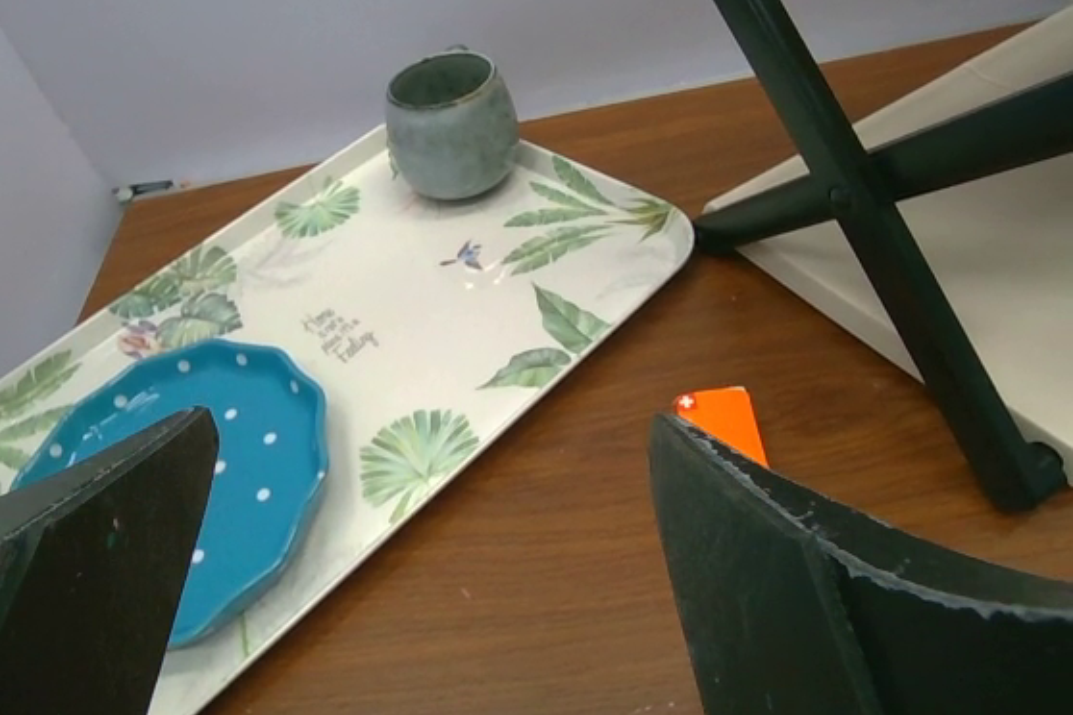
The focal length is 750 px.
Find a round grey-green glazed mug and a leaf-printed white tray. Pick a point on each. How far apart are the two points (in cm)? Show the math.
Round grey-green glazed mug: at (450, 120), depth: about 50.5 cm
Leaf-printed white tray: at (433, 318), depth: about 48.7 cm
Difference in the image plane: about 13.4 cm
Depth difference = 50.5 - 48.7 = 1.8 cm
Straight-line distance = sqrt(difference in the image plane^2 + depth difference^2) = sqrt(13.4^2 + 1.8^2) = 13.5 cm
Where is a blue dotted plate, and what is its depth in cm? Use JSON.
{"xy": [268, 408], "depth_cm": 44.5}
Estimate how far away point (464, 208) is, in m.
0.56
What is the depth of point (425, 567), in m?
0.38
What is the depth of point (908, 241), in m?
0.32
